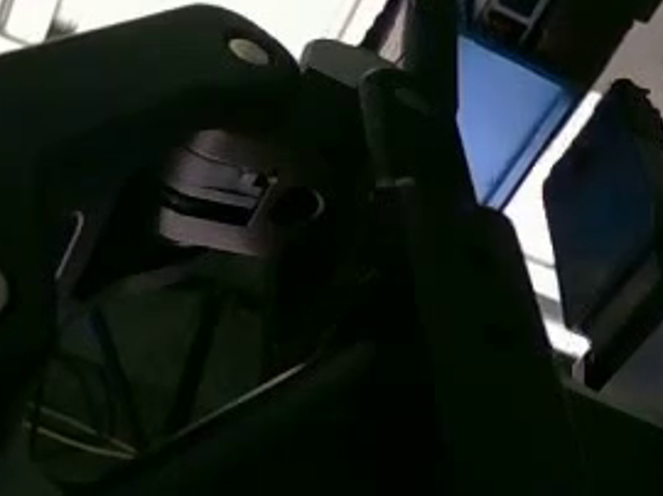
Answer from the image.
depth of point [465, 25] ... 14.6 cm
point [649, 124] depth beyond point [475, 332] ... 6.0 cm
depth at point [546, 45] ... 14.6 cm
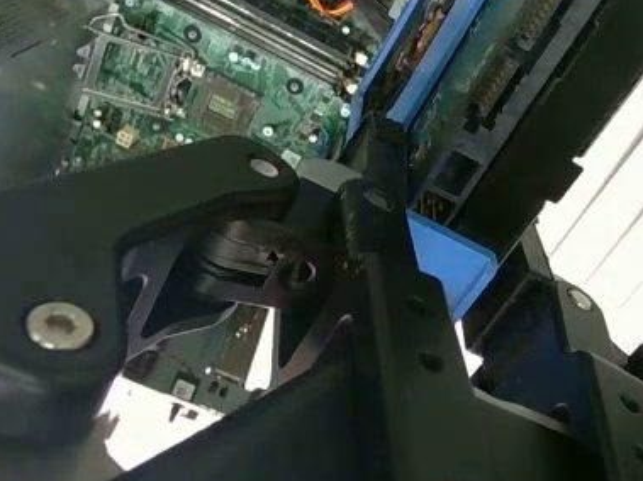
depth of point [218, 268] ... 11.1 cm
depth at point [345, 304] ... 9.9 cm
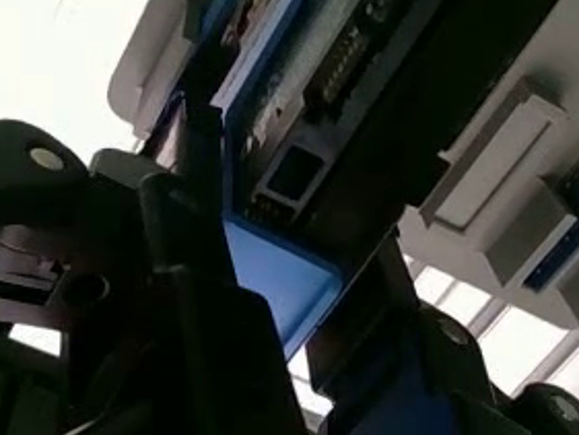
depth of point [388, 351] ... 12.7 cm
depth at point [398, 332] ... 12.7 cm
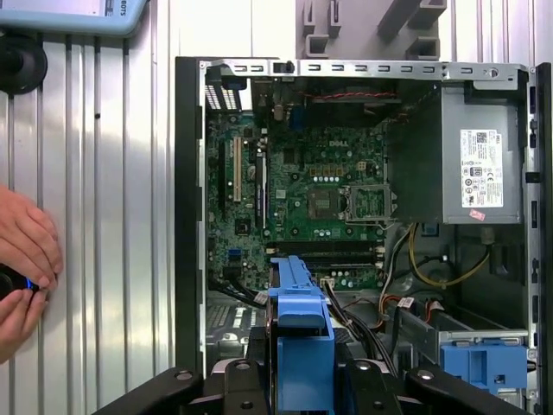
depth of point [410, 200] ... 41.2 cm
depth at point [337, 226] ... 47.6 cm
